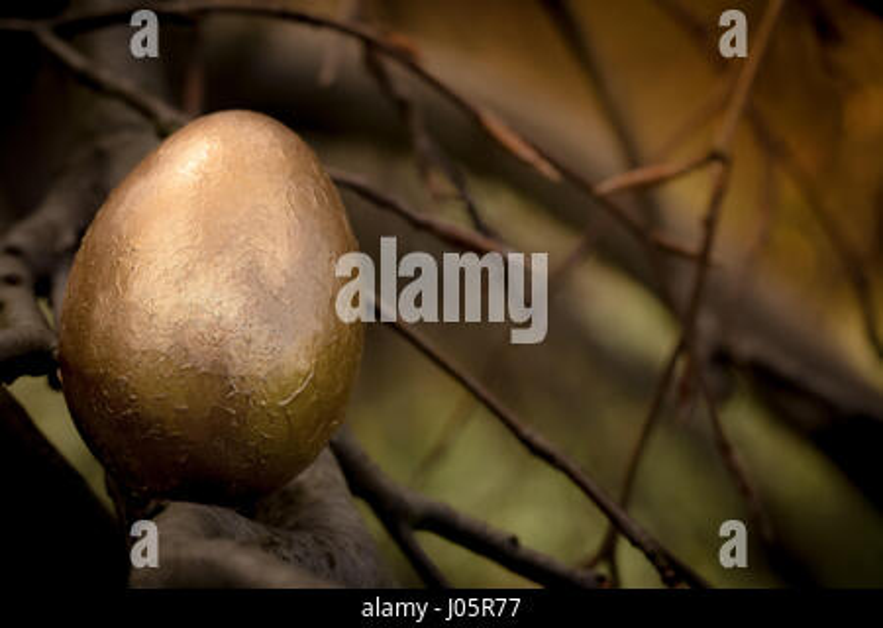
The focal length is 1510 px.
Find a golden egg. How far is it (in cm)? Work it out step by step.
Pixel: (212, 316)
Endpoints: (181, 497), (244, 112)
Apparent size = √((244 − 181)² + (497 − 112)²) = 390 px
Physical size ≈ 5.9 cm
Distance from the camera = focal length × physical size ÷ apparent size = 1510 × 5.9 ÷ 390 = 22.8 cm
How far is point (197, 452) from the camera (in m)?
0.226
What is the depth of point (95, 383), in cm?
22.8
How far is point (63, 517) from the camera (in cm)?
23.4
